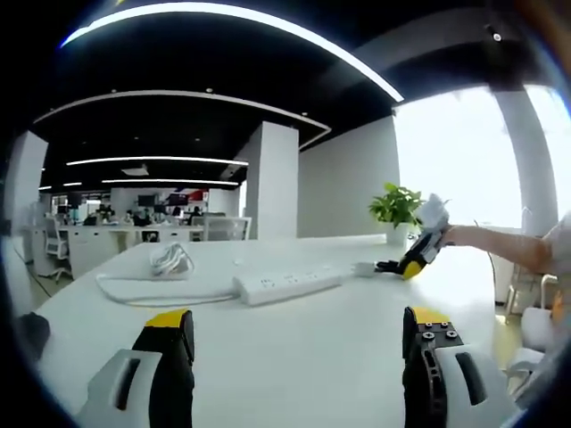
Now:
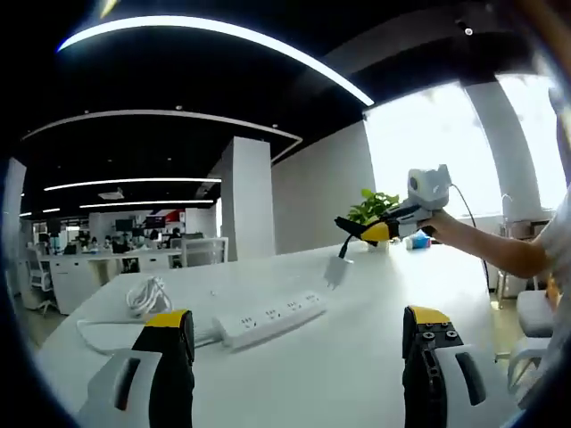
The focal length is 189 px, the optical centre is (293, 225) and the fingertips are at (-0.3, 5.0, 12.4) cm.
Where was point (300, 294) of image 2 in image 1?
[317, 266]
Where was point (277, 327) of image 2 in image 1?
[294, 291]
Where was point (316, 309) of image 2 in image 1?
[331, 281]
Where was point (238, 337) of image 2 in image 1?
[256, 295]
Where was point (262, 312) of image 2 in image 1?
[281, 276]
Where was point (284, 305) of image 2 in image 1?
[301, 273]
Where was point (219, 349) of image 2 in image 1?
[236, 304]
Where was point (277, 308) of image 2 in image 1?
[295, 274]
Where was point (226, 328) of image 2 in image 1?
[245, 285]
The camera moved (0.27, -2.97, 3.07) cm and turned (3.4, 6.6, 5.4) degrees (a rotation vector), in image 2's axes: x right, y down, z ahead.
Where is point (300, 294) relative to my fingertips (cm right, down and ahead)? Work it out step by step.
In image 1: (317, 266)
Lens distortion: too large to triangulate
Estimated depth ≈ 33.9 cm
Right of the camera ≈ 1.2 cm
Down from the camera ≈ 13.1 cm
From the fingertips = (right, down, depth) - fingertips = (1.2, 13.1, 33.9) - (-0.3, 5.0, 12.4) = (1.5, 8.1, 21.5) cm
Between the fingers? no
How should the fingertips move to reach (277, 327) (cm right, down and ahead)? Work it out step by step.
In image 1: (294, 291)
Lens distortion: too large to triangulate
Estimated depth ≈ 25.9 cm
Right of the camera ≈ -2.4 cm
Down from the camera ≈ 15.7 cm
From the fingertips = (right, down, depth) - fingertips = (-2.4, 15.7, 25.9) - (-0.3, 5.0, 12.4) = (-2.1, 10.7, 13.5) cm
Between the fingers? no
